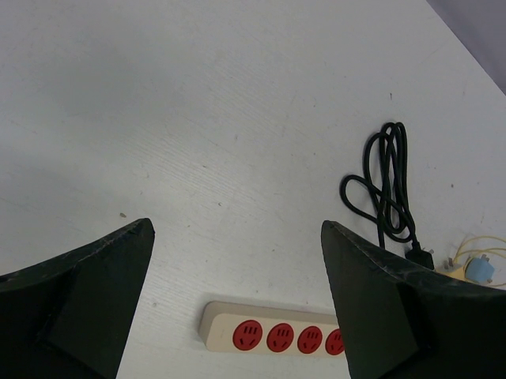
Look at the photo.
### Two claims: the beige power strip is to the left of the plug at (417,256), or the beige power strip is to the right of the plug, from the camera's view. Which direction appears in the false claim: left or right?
right

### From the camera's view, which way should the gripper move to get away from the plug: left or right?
left

